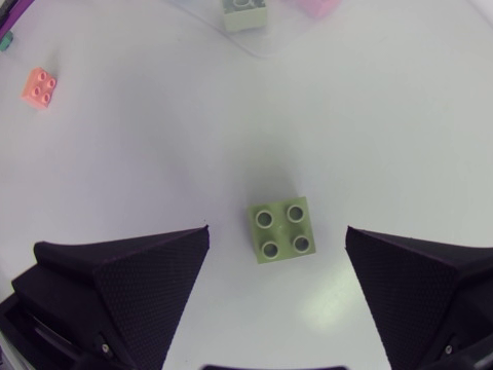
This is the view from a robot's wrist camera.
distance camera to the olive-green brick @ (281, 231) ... 117 millimetres.
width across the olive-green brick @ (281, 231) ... 31 millimetres.
